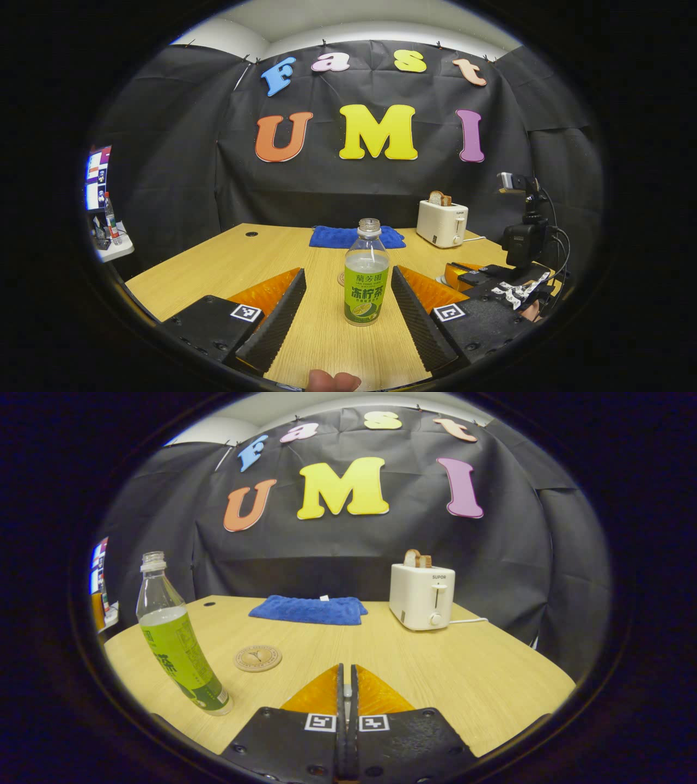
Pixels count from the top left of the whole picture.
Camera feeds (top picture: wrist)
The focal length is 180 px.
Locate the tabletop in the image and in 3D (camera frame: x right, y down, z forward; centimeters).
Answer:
(228, 267), at (-30.7, 20.0, 33.2)

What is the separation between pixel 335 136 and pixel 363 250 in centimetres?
63.8

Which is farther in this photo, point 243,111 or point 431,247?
point 243,111

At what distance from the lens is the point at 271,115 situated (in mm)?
715

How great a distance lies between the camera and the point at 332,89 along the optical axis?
0.692m

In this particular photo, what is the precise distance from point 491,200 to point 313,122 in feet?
3.073

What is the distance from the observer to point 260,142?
0.712m

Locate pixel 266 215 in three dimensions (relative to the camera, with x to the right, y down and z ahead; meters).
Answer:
(-0.379, 0.089, 0.737)

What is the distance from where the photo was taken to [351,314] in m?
0.199

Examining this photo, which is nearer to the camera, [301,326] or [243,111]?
[301,326]

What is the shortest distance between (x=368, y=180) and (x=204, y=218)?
32.27 inches

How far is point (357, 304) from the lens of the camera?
0.627 ft

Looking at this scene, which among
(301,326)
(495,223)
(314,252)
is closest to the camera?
(301,326)

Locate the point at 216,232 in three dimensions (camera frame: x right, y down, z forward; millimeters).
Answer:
(-683, 205, 683)

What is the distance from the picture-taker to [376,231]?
0.200 metres

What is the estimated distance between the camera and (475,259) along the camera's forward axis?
38.2 cm

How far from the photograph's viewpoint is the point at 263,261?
398 mm

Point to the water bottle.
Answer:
[366,272]

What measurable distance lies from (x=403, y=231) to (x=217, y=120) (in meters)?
1.130
